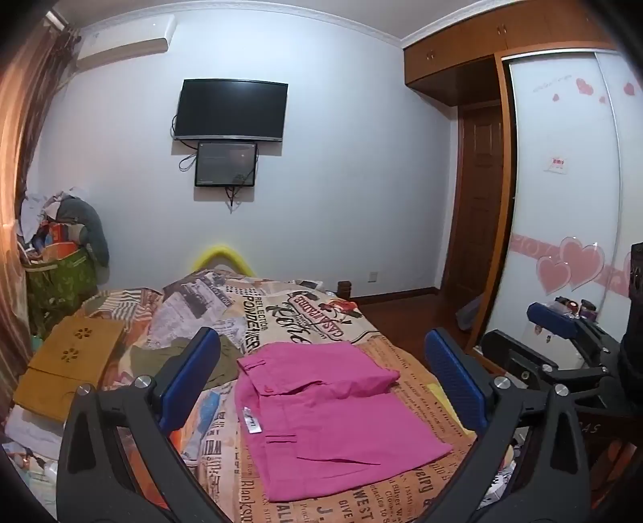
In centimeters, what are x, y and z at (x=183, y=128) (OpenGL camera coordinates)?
(-88.7, 82.8, -122.1)

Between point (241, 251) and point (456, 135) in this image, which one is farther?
point (456, 135)

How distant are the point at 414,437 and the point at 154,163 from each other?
1.84 metres

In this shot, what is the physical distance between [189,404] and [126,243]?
5.920 feet

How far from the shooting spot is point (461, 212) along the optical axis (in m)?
2.12

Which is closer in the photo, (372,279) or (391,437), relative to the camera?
(391,437)

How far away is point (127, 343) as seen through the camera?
25.81 inches

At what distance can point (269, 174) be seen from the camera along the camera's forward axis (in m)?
1.59

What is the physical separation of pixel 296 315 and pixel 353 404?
0.42 meters

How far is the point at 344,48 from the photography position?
1.48m

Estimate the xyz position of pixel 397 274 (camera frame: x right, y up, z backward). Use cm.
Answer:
(71.2, -14.9, -228.1)

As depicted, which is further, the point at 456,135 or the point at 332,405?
the point at 456,135

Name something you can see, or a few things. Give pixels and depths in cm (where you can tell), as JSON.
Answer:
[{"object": "newspaper-print cover", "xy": [281, 318], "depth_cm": 78.5}, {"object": "olive garment", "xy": [228, 366], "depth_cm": 55.5}, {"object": "wardrobe", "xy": [563, 201]}, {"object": "yellow-brown wooden lap tray", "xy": [68, 362]}]

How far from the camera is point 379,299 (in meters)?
2.25

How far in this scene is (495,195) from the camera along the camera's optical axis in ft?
5.70

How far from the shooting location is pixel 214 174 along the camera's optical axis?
138.3 centimetres

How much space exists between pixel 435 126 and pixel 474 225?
1037mm

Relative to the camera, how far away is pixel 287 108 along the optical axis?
149.7 cm
